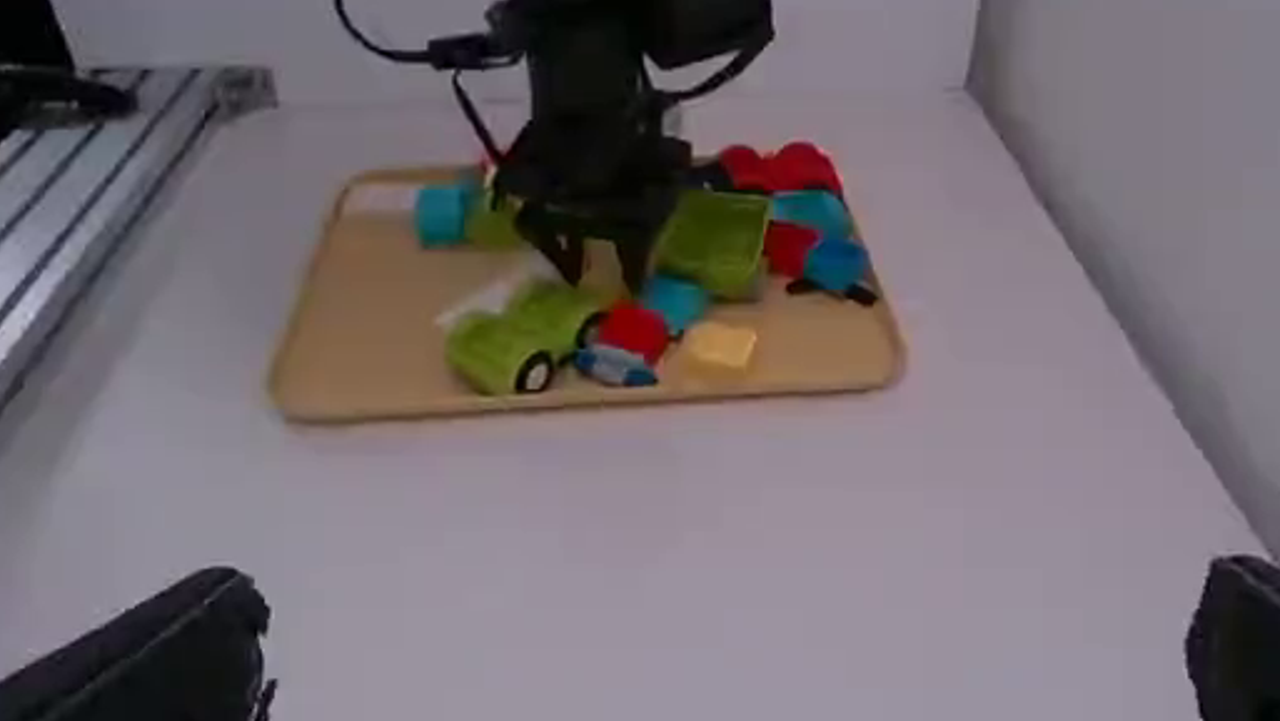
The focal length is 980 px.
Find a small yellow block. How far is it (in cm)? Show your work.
Pixel: (714, 343)
Edges: (683, 337), (751, 352)
Apparent size = sqrt((751 - 683)**2 + (352 - 337)**2) = 70 px
True size ~ 4.2 cm
Distance = focal length * true size / apparent size = 980 * 4.2 / 70 = 58.8 cm
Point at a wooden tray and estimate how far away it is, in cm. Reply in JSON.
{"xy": [360, 348], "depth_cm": 59.9}
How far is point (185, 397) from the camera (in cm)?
56.6
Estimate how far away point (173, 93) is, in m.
0.795
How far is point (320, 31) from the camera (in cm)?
82.5
